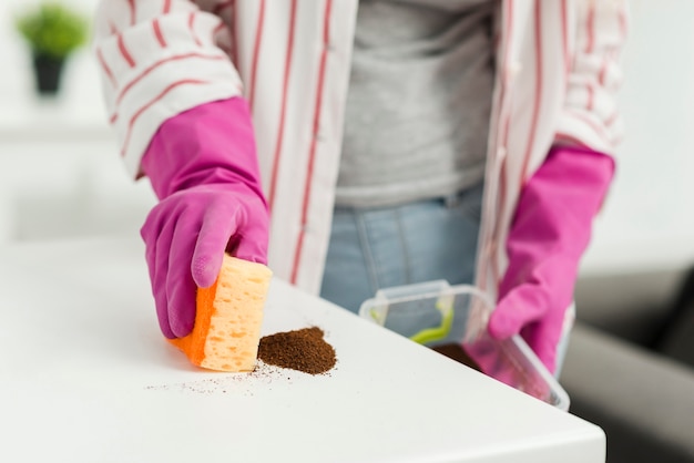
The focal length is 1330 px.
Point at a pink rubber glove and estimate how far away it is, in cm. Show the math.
Pixel: (201, 206)
Edge pixels: (174, 337), (221, 102)
Span in the image = √((221 - 174)² + (337 - 102)²) = 240 px
True span ≈ 22.2 cm
Depth = focal length × true span / span in the image = 1330 × 22.2 / 240 = 123.0 cm
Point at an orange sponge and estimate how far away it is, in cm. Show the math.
Pixel: (228, 318)
Edge pixels: (210, 369), (249, 261)
Span in the image = √((249 - 210)² + (369 - 261)²) = 115 px
True span ≈ 9.8 cm
Depth = focal length × true span / span in the image = 1330 × 9.8 / 115 = 113.3 cm
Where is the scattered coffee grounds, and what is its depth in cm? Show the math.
Pixel: (298, 350)
Edge pixels: (258, 346), (334, 355)
Span in the image = √((334 - 258)² + (355 - 346)²) = 77 px
True span ≈ 6.6 cm
Depth = focal length × true span / span in the image = 1330 × 6.6 / 77 = 114.0 cm
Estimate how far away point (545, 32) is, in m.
1.589
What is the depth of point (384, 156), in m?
1.551
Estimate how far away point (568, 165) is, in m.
1.589
